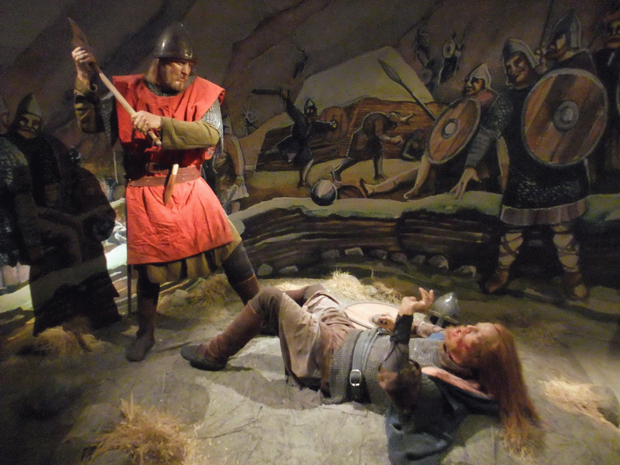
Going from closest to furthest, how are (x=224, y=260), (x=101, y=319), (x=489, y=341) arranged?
(x=489, y=341) < (x=224, y=260) < (x=101, y=319)

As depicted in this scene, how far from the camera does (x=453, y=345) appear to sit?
210cm

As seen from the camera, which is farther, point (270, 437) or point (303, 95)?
point (303, 95)

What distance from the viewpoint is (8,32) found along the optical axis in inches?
95.0

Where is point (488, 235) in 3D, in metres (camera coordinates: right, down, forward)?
(1.92, 0.03, 4.11)

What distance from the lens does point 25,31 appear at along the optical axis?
249 cm

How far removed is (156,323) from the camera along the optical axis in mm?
3373

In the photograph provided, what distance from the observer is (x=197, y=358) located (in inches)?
102

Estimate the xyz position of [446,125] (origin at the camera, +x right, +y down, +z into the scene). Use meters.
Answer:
(1.47, -1.16, 4.12)

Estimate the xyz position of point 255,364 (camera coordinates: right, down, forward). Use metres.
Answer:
(-0.39, 0.94, 2.70)

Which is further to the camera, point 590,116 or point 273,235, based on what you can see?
point 273,235

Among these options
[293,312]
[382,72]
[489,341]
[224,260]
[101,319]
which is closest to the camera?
[489,341]

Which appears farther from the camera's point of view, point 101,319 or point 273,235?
point 273,235

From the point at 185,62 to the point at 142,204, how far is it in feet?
3.12

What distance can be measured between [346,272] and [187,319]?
202cm

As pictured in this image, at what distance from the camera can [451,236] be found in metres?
4.35

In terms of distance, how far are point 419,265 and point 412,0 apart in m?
2.83

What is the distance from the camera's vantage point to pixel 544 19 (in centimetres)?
346

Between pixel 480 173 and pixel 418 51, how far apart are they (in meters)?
1.43

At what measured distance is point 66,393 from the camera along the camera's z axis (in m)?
2.38

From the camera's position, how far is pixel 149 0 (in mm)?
2998

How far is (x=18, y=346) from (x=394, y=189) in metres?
3.85

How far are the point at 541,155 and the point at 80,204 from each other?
4.18 m
